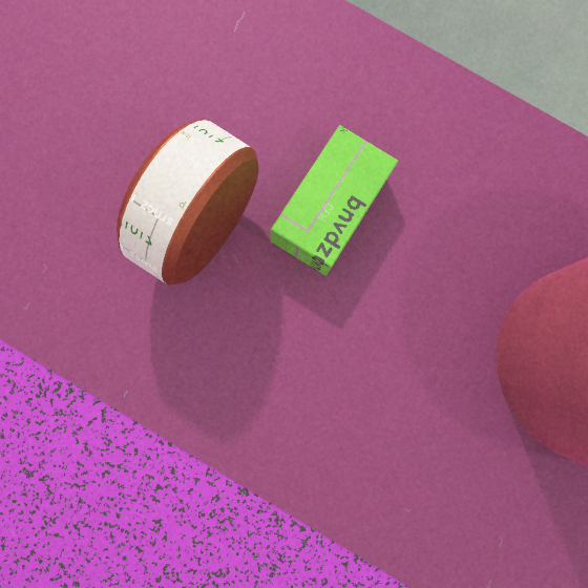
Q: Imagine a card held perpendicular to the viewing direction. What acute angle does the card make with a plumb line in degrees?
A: 81°
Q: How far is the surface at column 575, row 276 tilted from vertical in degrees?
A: 3°
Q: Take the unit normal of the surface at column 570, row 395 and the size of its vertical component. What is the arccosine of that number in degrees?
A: 88°
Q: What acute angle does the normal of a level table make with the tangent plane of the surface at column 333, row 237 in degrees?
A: 90°
